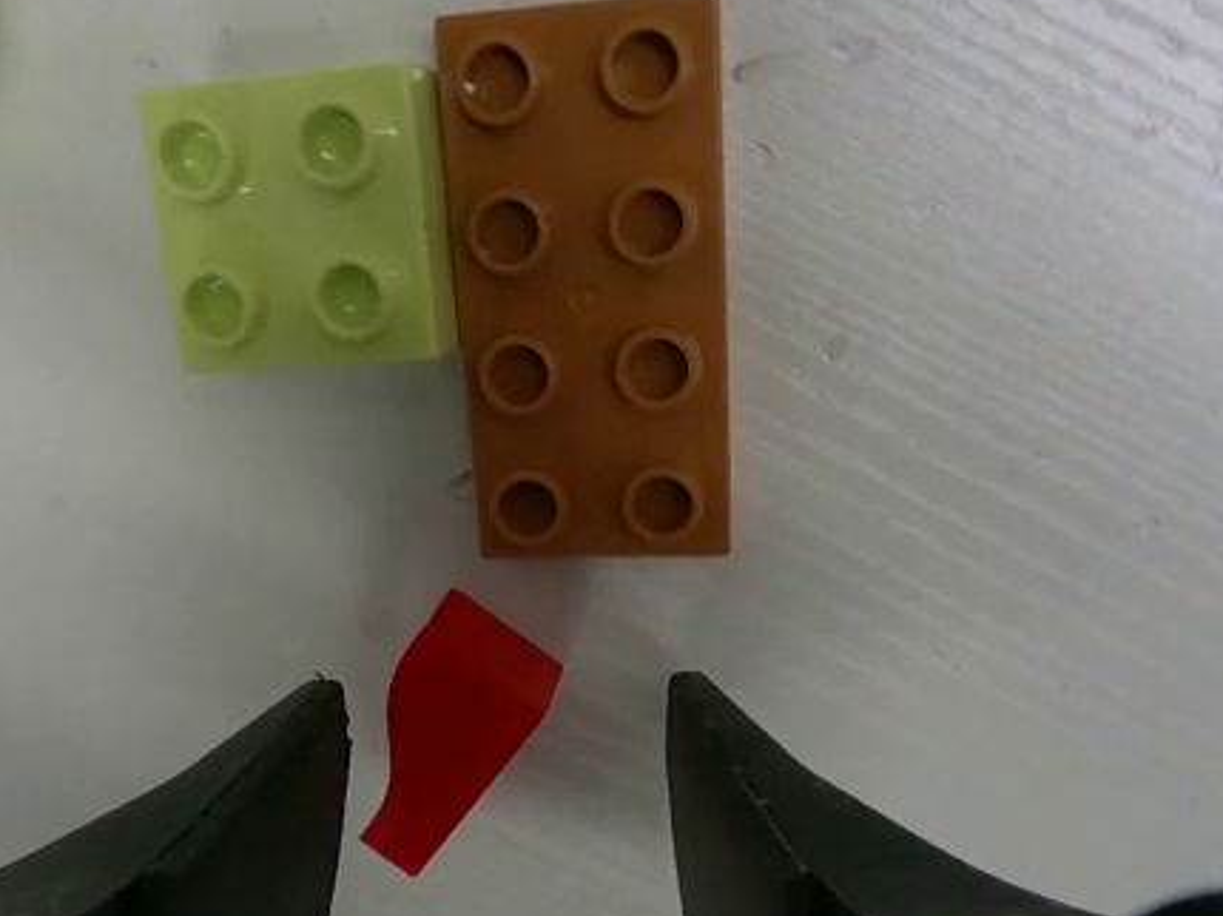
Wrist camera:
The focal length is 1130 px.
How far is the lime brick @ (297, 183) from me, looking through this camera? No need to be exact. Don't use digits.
Twelve centimetres
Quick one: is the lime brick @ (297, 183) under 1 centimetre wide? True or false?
False
